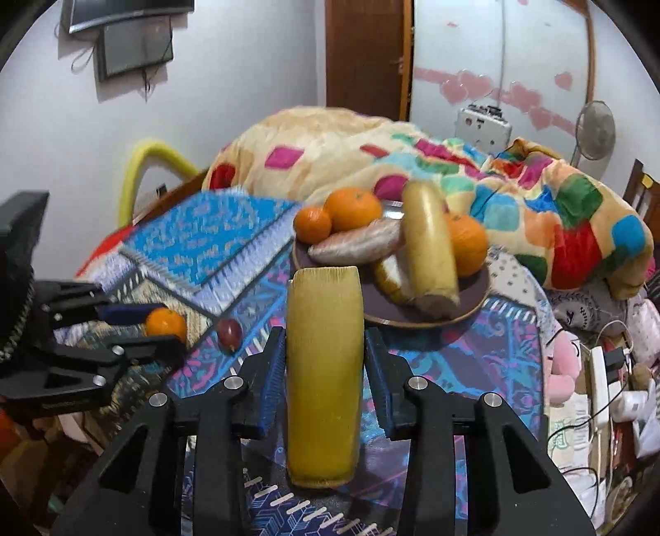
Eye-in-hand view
Estimate the real-world distance between the spot at (154,240) and the spot at (504,357). Use a full sentence. The direct distance between the spot at (154,240) and the spot at (504,357) works out to 42.2 centimetres.
Please estimate how far the spot at (438,373) lies from the spot at (212,374). Use a full sentence. The vector from the spot at (438,373) to the spot at (212,374) has a length of 16.4 centimetres.
am i right that the spot at (434,330) is further from camera than the spot at (438,373)
Answer yes or no. Yes
Please report how much more distance separates the camera from the spot at (154,240) than from the spot at (212,374). Use a full sentence. Along the depth axis, the spot at (154,240) lies beyond the spot at (212,374) by 13.5 centimetres.
